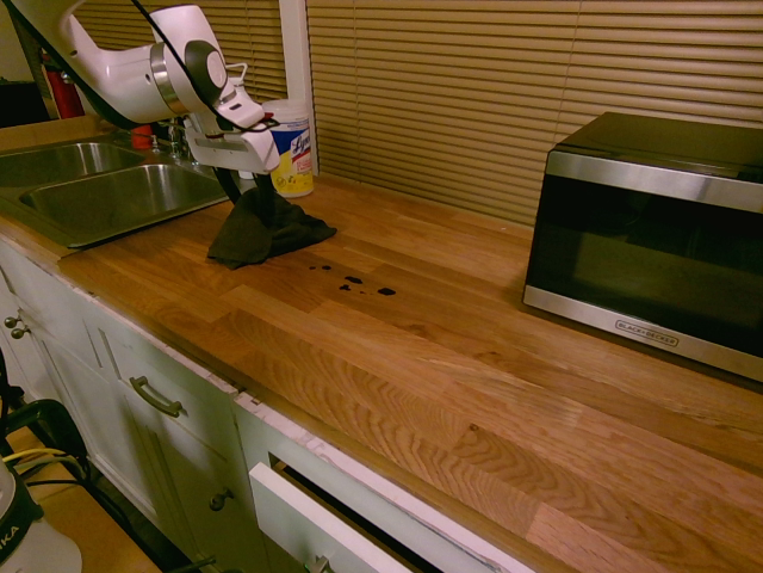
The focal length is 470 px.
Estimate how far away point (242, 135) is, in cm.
74.3
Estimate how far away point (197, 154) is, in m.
0.87
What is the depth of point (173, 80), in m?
0.63
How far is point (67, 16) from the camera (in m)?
0.50
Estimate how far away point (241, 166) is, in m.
0.81
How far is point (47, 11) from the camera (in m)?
0.49
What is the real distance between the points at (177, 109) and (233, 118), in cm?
9.1
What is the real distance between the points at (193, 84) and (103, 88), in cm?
11.7
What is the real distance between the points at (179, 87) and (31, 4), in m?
0.18
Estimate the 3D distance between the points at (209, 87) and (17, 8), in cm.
21.4
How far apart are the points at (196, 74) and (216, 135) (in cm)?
15.7
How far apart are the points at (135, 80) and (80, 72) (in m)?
0.06
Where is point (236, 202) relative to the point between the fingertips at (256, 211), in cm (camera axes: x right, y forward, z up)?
-4.1, 0.6, 1.9
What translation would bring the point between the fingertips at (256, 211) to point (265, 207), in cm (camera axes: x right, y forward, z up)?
2.8, -4.8, 0.1
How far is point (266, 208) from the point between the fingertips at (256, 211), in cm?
5.6
